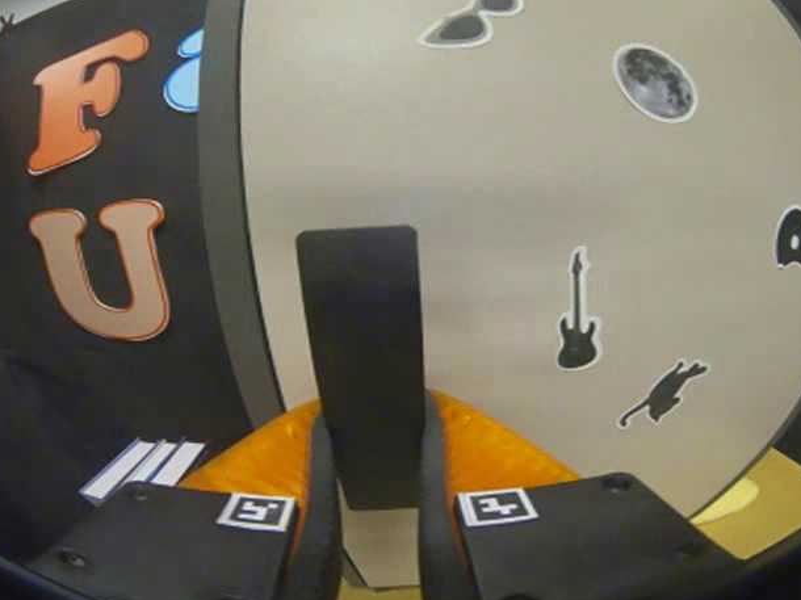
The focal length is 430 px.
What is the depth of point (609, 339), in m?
0.154
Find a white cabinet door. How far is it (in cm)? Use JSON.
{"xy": [525, 200], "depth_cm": 14.2}
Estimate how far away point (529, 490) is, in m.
0.071
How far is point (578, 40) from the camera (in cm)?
13.1
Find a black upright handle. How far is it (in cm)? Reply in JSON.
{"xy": [359, 318], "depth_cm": 10.7}
